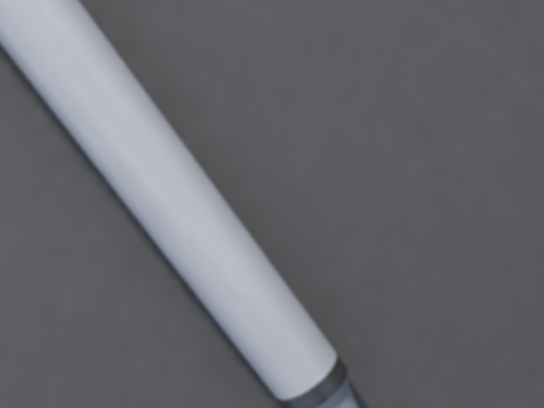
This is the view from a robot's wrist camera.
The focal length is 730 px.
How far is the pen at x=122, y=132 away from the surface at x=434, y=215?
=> ~4.2 cm
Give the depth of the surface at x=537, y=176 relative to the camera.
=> ~9.7 cm
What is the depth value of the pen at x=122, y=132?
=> ~8.5 cm
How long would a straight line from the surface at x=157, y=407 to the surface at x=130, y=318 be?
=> ~1.4 cm
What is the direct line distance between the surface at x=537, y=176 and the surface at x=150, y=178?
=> ~5.0 cm
